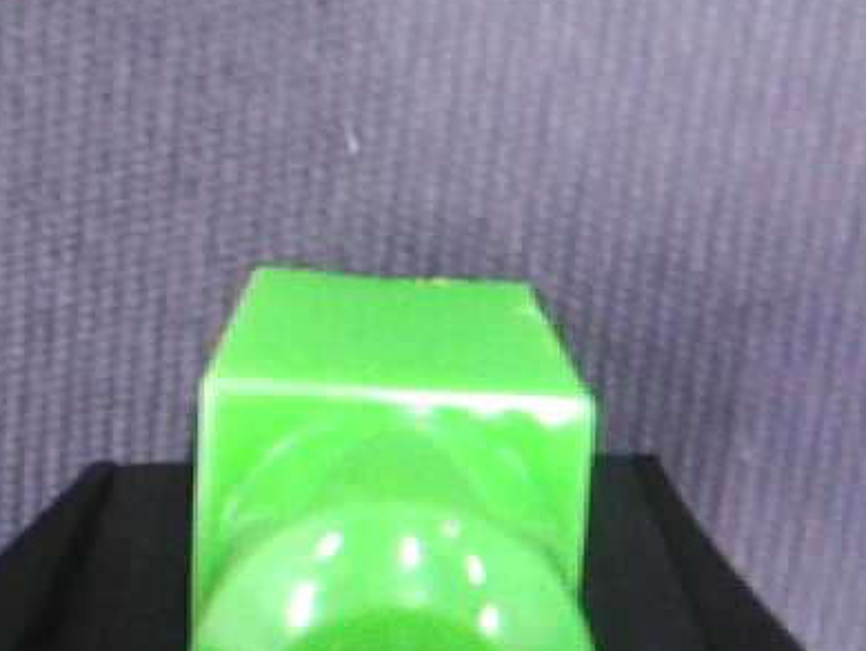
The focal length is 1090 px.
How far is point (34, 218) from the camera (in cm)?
12.6
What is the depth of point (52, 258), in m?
0.13
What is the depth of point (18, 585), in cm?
8.3
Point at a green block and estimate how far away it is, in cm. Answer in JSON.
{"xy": [391, 647], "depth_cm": 7.3}
